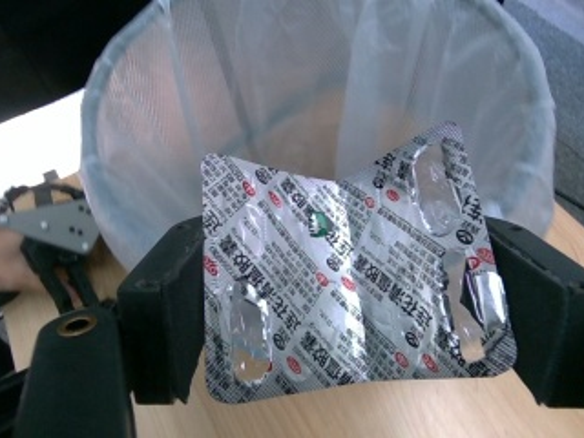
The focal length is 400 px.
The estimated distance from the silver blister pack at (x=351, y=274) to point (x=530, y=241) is 40 mm.
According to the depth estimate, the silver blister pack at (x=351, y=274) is 86 mm from the camera.
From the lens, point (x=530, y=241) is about 85 mm away.
